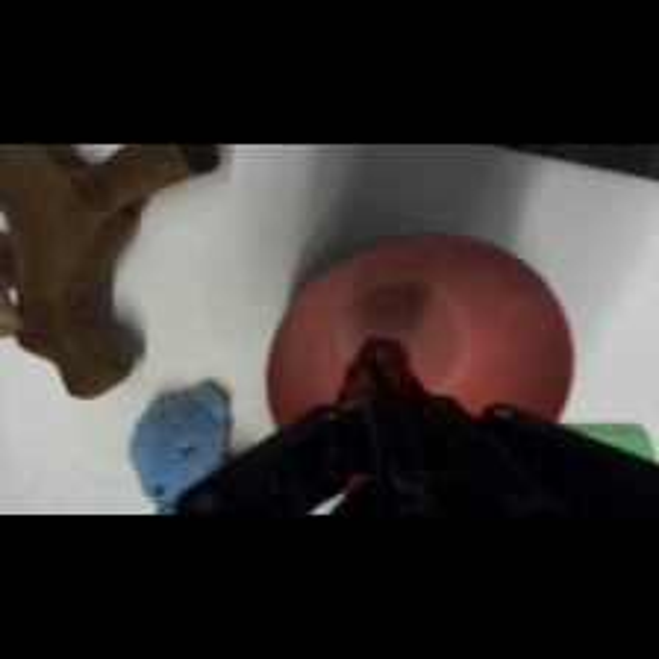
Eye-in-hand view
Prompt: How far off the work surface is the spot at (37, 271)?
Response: ~0.048 m

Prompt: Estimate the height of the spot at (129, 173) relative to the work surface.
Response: ~0.040 m

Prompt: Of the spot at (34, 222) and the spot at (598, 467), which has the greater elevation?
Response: The spot at (598, 467)

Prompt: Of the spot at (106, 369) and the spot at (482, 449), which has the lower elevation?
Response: The spot at (106, 369)

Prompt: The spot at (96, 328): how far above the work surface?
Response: ~0.032 m

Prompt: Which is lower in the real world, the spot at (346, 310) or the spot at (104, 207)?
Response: The spot at (346, 310)

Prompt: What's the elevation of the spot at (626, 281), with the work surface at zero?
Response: ~0.000 m

